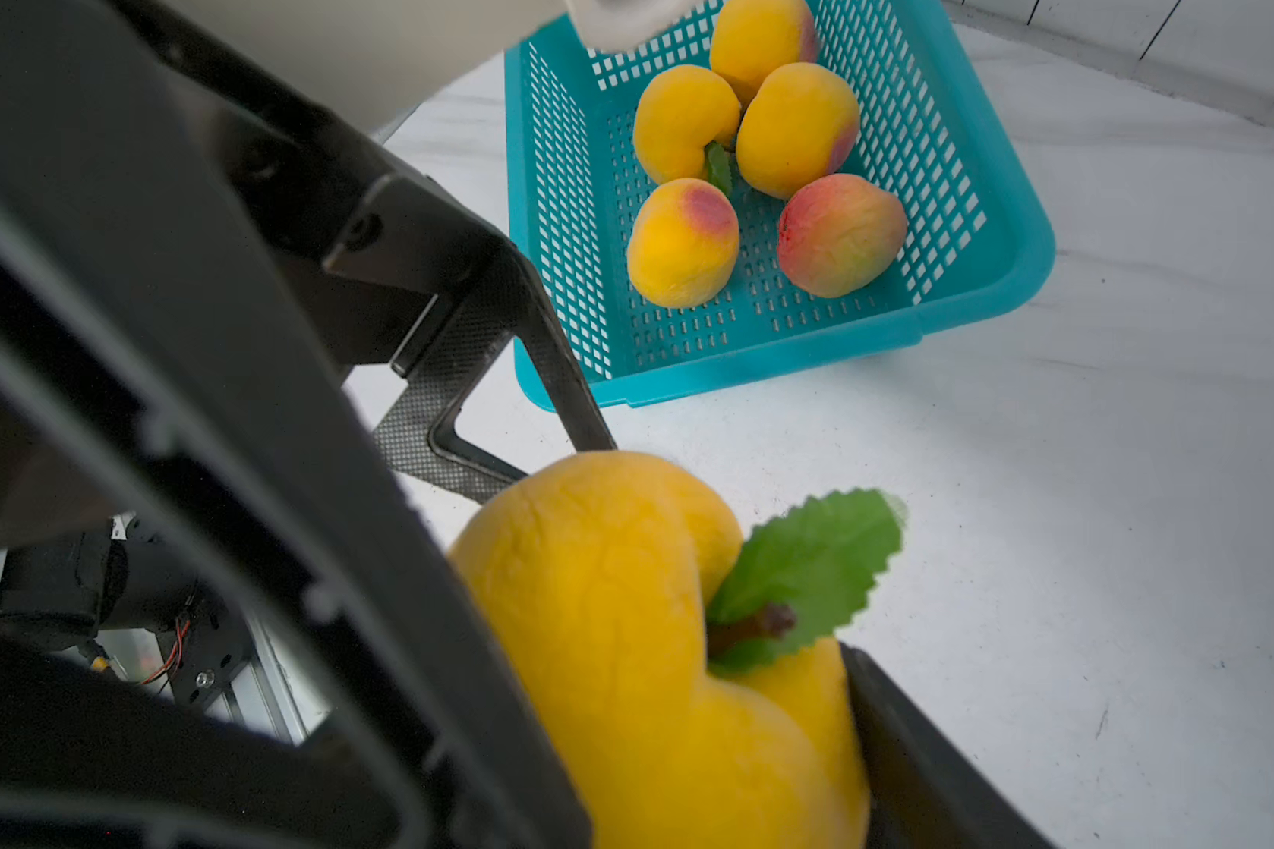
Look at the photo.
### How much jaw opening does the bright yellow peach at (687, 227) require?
6.9cm

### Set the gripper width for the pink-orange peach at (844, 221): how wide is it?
6.8cm

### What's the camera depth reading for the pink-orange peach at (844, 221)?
29.0cm

